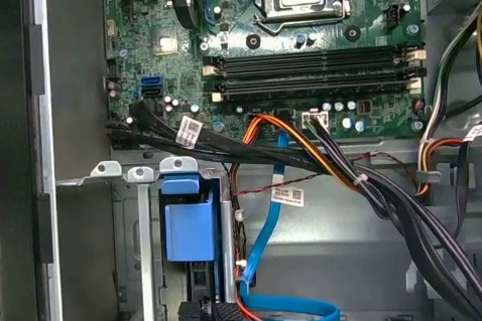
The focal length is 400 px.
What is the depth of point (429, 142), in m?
0.283
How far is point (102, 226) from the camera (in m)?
0.314
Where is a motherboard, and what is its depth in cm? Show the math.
Position in the image: (238, 20)
Endpoints: (106, 29), (422, 29)
Size in the image = 422 - 106 = 316 px
Real size ≈ 24.4 cm
Distance = focal length * real size / size in the image = 400 * 24.4 / 316 = 30.9 cm
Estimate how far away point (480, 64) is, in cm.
27.4
